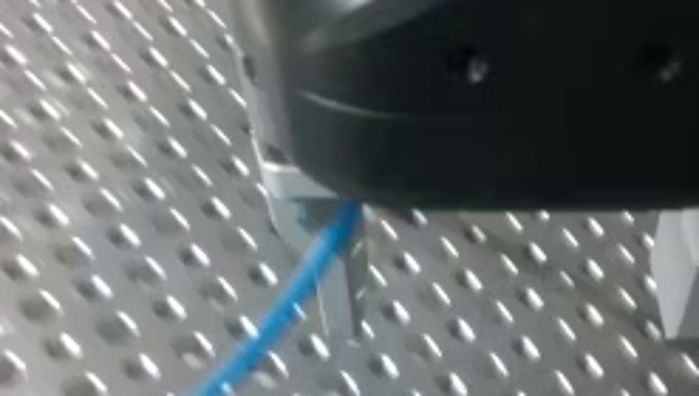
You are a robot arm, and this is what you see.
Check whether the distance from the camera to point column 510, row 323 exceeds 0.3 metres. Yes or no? No.
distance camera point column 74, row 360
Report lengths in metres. 0.225 metres.
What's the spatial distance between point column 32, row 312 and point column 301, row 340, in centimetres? 6.9 centimetres.
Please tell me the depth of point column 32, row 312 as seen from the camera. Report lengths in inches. 9.2 inches.
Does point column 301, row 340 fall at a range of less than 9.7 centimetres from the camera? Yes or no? No.
